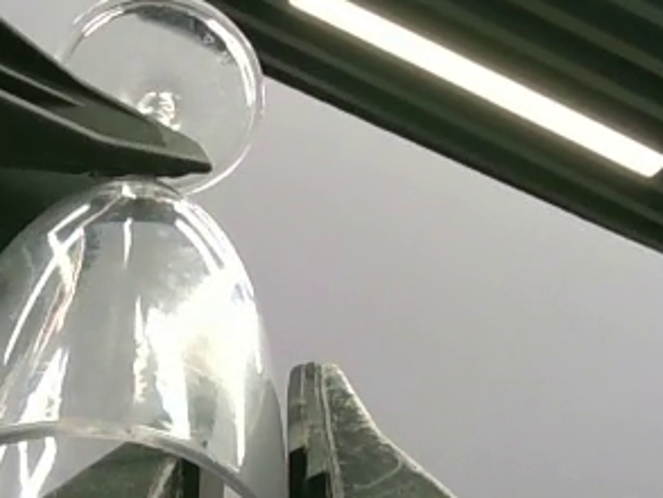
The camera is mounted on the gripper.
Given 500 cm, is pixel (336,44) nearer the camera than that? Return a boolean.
True

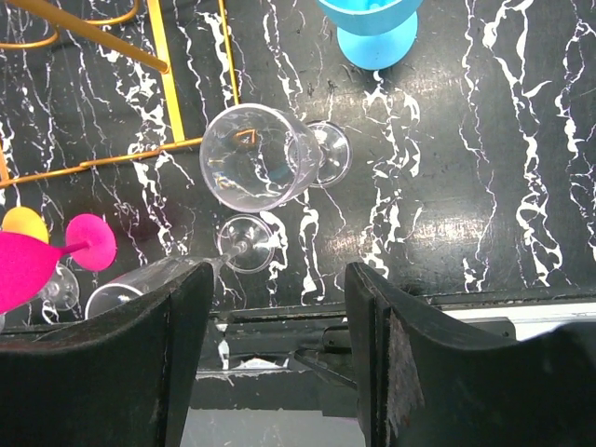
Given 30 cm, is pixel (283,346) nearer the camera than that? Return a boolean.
False

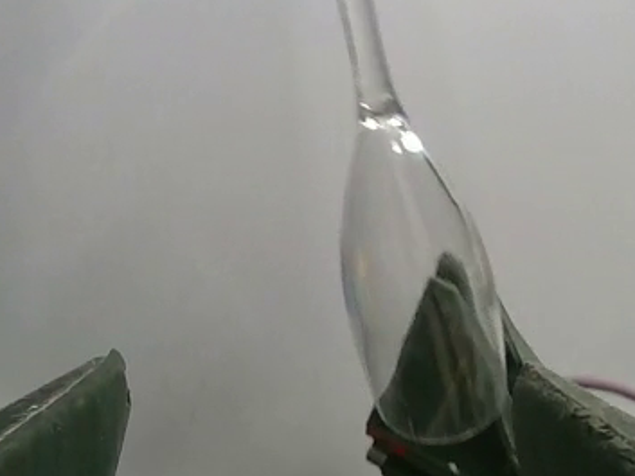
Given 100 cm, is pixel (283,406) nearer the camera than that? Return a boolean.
True

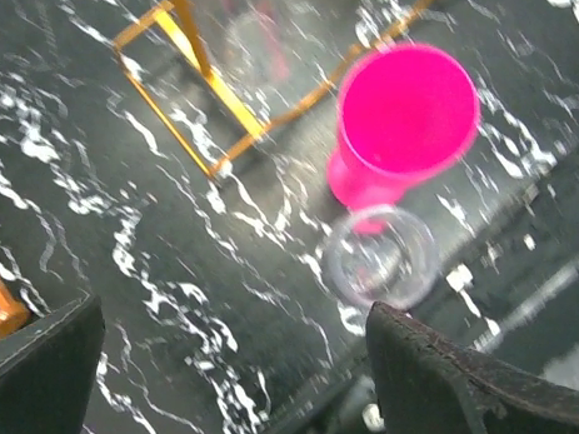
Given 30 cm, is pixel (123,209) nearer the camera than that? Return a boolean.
False

